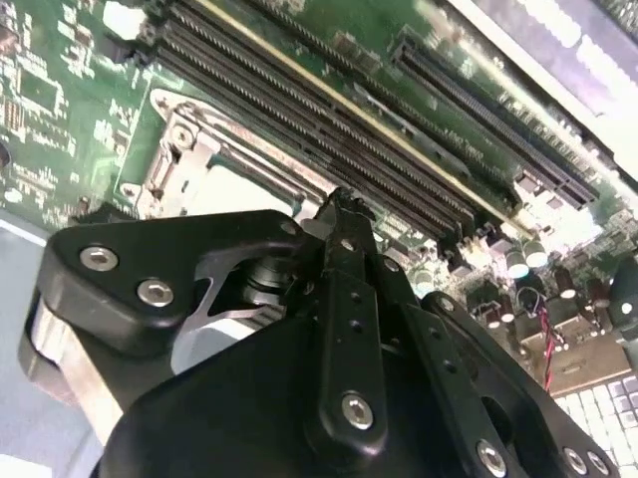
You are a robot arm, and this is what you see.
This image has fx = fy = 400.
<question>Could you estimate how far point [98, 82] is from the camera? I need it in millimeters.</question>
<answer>approximately 150 millimeters</answer>
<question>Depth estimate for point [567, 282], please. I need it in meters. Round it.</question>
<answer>approximately 0.17 meters</answer>
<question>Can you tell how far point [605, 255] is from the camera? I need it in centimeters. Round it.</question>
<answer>approximately 17 centimeters</answer>
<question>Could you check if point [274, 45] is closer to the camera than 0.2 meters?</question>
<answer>yes</answer>
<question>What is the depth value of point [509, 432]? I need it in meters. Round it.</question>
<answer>approximately 0.09 meters</answer>
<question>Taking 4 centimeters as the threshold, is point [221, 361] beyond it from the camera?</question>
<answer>yes</answer>
